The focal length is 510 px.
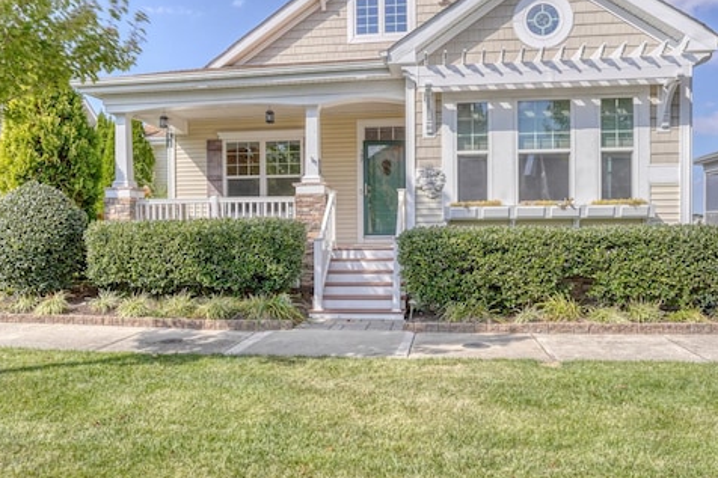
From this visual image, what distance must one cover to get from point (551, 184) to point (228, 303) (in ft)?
18.3

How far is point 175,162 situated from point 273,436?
32.1 feet

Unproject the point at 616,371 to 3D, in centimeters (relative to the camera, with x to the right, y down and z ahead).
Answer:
(238, 123, 471)

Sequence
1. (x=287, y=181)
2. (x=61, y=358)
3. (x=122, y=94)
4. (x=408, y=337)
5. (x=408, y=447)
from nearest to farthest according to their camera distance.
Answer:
(x=408, y=447) < (x=61, y=358) < (x=408, y=337) < (x=122, y=94) < (x=287, y=181)

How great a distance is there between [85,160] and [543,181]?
364 inches

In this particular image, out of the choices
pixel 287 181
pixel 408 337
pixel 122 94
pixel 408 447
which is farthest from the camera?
pixel 287 181

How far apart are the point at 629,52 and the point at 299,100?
5.54 meters

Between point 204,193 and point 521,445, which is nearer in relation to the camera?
point 521,445

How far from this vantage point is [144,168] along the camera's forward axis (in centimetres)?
1564

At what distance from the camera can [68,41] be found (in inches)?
190

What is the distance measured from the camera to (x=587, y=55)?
8338mm

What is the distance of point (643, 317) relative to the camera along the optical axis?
6767mm

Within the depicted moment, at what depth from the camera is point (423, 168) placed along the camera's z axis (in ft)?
29.0

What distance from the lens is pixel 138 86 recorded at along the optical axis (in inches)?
370

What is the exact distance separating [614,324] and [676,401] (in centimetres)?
281

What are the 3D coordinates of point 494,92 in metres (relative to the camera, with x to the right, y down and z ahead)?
(2.27, -2.46, 8.61)

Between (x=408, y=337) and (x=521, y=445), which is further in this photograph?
(x=408, y=337)

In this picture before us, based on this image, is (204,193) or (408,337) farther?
(204,193)

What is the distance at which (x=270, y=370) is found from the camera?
192 inches

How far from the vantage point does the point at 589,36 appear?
8.45 metres

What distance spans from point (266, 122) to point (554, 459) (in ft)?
31.3

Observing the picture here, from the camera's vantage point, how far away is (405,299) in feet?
26.7

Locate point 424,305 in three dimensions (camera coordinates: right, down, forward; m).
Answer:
(0.98, 0.99, 7.61)
